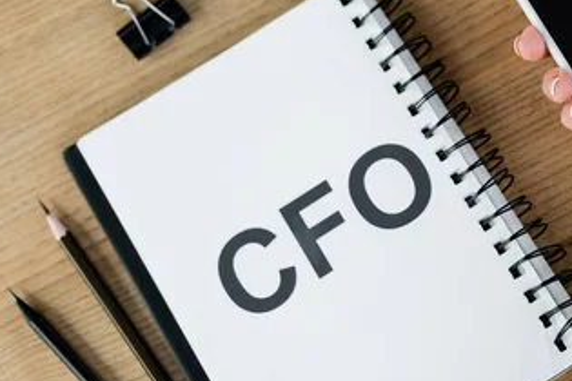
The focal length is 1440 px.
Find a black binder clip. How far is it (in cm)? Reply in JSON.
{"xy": [149, 20], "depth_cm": 70.2}
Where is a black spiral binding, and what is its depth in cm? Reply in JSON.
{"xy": [482, 149], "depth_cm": 70.0}
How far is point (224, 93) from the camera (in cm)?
69.3
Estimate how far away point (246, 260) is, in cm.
68.0
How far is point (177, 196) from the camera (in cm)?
68.8
